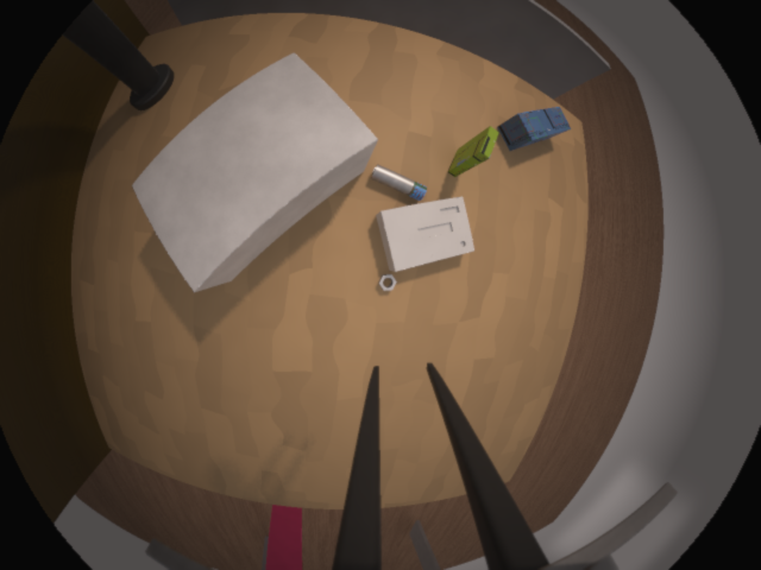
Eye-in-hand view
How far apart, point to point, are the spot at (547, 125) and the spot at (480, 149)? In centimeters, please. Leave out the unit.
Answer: 20
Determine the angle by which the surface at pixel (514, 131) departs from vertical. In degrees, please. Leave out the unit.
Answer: 0
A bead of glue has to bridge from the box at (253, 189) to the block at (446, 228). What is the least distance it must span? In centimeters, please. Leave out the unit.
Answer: 6
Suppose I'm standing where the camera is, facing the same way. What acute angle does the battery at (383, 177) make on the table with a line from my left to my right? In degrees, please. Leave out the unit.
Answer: 22
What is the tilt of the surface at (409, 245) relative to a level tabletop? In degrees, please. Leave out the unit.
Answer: 0
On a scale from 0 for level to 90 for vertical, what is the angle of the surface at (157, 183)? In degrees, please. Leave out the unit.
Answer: 0
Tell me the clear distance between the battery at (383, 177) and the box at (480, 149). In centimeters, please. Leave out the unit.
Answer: 5
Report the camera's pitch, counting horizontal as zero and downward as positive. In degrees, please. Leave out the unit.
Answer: 77
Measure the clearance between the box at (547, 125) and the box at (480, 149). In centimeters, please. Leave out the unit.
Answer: 9
